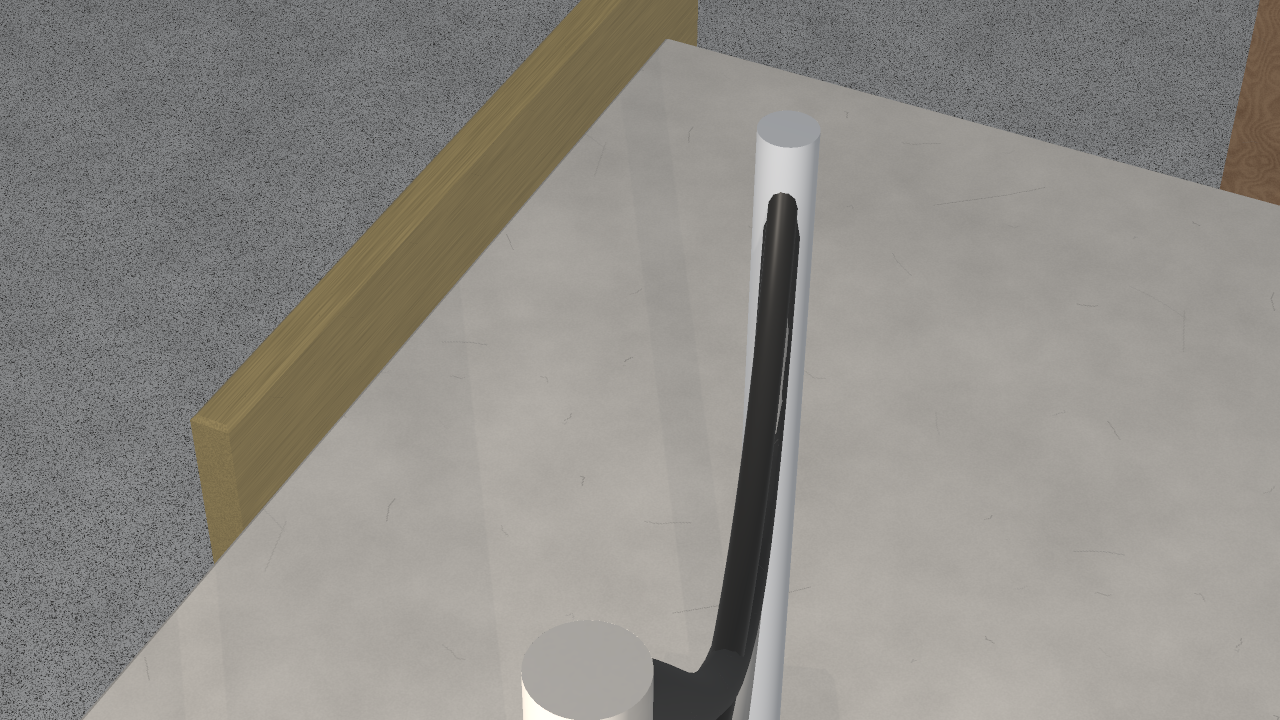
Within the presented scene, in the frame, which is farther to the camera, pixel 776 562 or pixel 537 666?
pixel 776 562

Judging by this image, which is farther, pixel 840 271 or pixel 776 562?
pixel 840 271

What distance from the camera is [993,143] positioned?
1005mm

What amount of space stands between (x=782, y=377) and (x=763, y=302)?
0.02 m

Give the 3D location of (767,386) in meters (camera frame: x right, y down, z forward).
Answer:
(0.029, 0.006, 0.519)

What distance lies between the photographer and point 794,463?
581 mm

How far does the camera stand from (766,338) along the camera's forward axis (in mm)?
523

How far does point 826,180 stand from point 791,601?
24.3cm

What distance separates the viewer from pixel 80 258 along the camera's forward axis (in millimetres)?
2308

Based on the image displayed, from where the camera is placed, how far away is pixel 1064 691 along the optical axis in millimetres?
772

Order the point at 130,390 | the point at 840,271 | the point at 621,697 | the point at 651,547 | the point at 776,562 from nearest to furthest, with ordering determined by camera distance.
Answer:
the point at 621,697
the point at 776,562
the point at 651,547
the point at 840,271
the point at 130,390

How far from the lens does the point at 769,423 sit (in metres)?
0.52

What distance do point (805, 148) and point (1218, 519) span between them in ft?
1.24

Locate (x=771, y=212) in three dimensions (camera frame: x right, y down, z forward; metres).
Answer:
(0.030, -0.033, 0.524)

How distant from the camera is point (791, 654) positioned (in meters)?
0.78

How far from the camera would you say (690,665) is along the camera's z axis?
780 mm

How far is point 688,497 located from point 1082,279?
0.20m

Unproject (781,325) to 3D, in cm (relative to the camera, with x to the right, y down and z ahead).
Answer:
(3.2, -0.8, 52.4)

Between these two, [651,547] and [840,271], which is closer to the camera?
[651,547]

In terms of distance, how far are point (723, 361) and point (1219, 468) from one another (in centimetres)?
19.0

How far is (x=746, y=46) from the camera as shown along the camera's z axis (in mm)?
2598

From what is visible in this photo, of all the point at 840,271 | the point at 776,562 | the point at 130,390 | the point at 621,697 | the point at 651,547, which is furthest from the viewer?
the point at 130,390

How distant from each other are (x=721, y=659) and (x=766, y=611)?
172 mm
